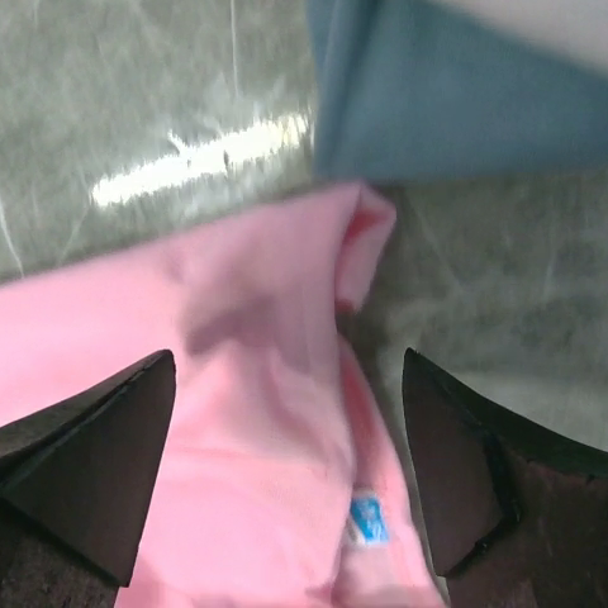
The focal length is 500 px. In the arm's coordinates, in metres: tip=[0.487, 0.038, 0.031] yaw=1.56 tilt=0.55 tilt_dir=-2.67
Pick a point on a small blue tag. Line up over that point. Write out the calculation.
Small blue tag: pixel (365, 525)
Spot straight below the gripper: (296, 348)
Offset right in the picture ≈ 0.024 m
Offset up in the picture ≈ -0.074 m
Picture right, in the arm's axes = (cos(yaw), sin(yaw)) = (cos(1.56), sin(1.56)) = (0.011, 1.000)
Picture up, in the arm's axes = (-sin(yaw), cos(yaw)) = (-1.000, 0.011)
Move = offset right × picture right + offset up × picture up = 0.024 × (0.011, 1.000) + (-0.074) × (-1.000, 0.011) = (0.074, 0.023) m
Target = tip + move = (0.487, 0.038) + (0.074, 0.023) = (0.561, 0.061) m
Length of the move = √(0.074² + 0.023²) = 0.077 m
Already lined up (within 0.02 m)? 0.077 ≥ 0.02, so no
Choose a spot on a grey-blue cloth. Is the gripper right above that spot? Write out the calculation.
Grey-blue cloth: pixel (430, 95)
Spot straight below the gripper: (296, 348)
Offset right in the picture ≈ 0.035 m
Offset up in the picture ≈ 0.073 m
Picture right, in the arm's axes = (cos(yaw), sin(yaw)) = (cos(1.56), sin(1.56)) = (0.011, 1.000)
Picture up, in the arm's axes = (-sin(yaw), cos(yaw)) = (-1.000, 0.011)
Move = offset right × picture right + offset up × picture up = 0.035 × (0.011, 1.000) + 0.073 × (-1.000, 0.011) = (-0.073, 0.036) m
Target = tip + move = (0.487, 0.038) + (-0.073, 0.036) = (0.414, 0.074) m
Length of the move = √((-0.073)² + 0.036²) = 0.081 m
Lined up (within 0.02 m)? 0.081 ≥ 0.02, so no
